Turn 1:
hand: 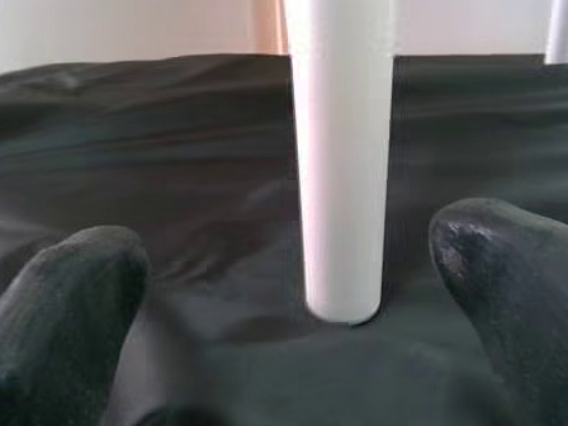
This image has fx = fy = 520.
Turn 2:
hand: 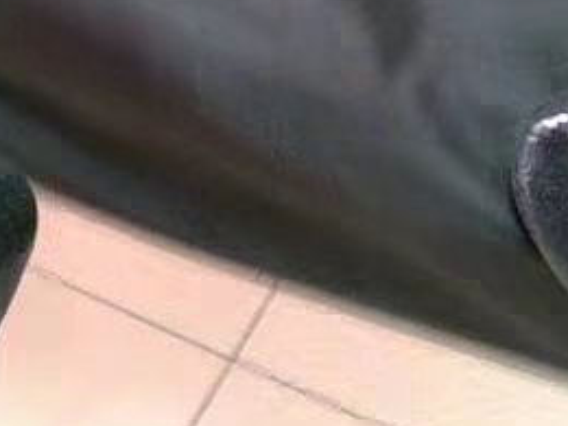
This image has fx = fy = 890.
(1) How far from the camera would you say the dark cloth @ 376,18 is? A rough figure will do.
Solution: Approx. 0.11 m.
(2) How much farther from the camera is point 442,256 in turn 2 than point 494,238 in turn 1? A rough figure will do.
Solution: 0.03 m.
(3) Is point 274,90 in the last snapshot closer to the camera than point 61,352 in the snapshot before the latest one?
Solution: No.
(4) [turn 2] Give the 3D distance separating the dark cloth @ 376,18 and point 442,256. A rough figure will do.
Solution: Approx. 0.03 m.
